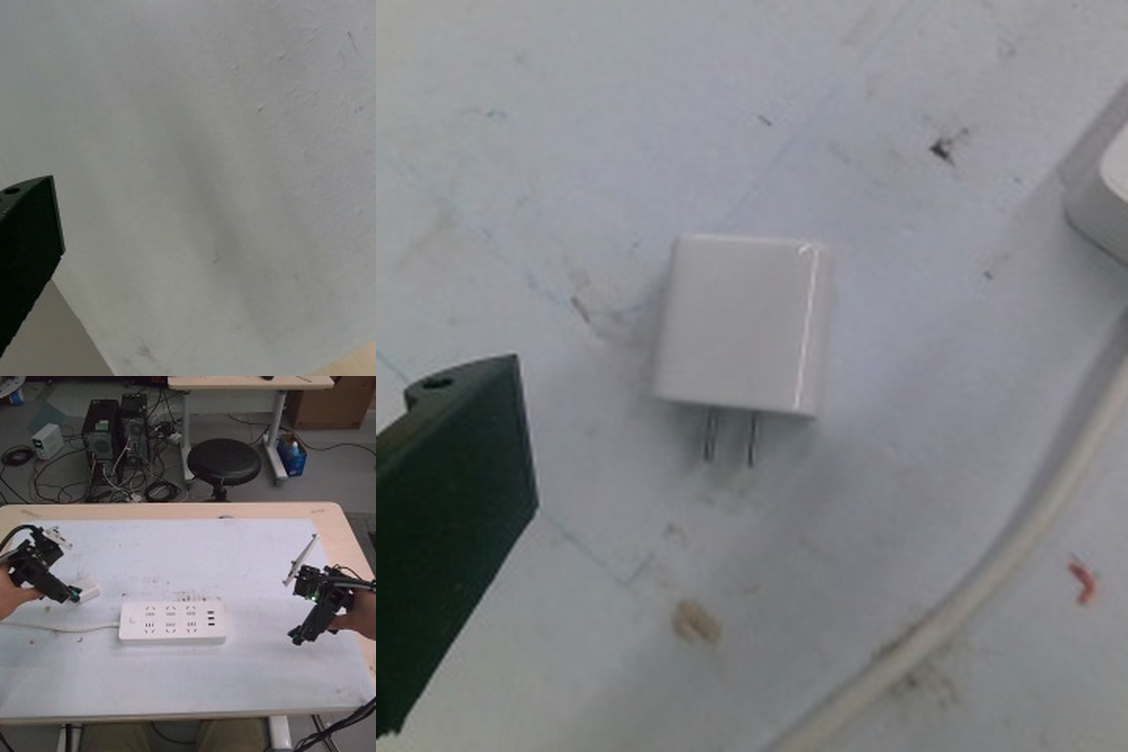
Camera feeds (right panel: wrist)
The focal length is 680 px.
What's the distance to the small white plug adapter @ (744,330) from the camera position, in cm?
18.9cm
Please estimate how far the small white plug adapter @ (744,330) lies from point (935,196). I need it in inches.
3.0in
